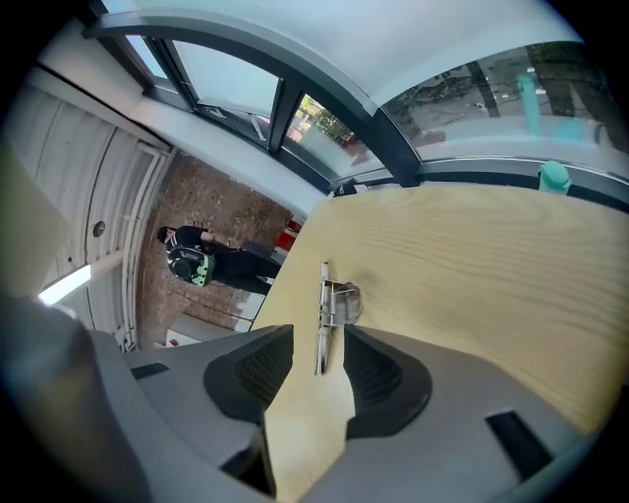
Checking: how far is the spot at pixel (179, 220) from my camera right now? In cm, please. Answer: Approximately 185.8 cm.
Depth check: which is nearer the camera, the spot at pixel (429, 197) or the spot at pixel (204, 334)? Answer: The nearer one is the spot at pixel (429, 197).
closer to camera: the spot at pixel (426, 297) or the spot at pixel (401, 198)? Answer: The closer one is the spot at pixel (426, 297).
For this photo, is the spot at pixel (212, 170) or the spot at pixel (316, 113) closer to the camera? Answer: Pretty sure it's the spot at pixel (316, 113).
